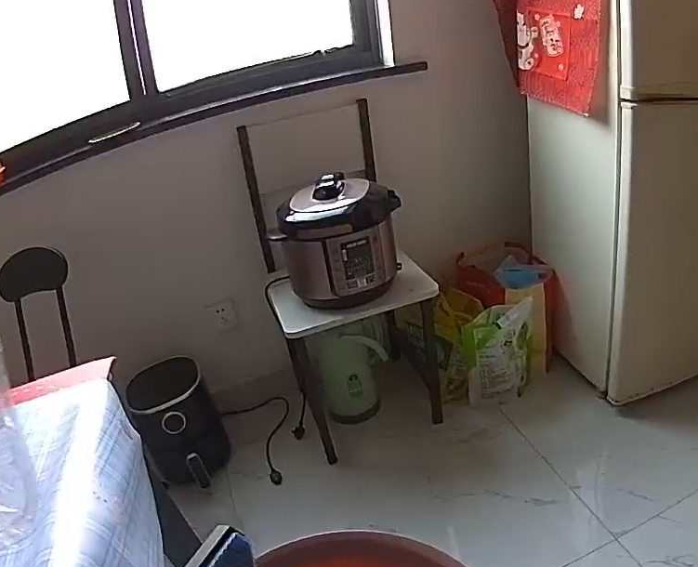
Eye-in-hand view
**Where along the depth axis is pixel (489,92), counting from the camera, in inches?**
Roughly 63.4 in.

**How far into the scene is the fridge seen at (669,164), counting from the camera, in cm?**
114.5 cm or so.

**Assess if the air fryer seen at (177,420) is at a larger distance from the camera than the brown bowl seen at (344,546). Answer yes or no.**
yes

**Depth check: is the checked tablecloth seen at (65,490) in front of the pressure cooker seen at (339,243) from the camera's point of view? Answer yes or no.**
yes

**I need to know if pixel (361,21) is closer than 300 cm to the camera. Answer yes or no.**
yes

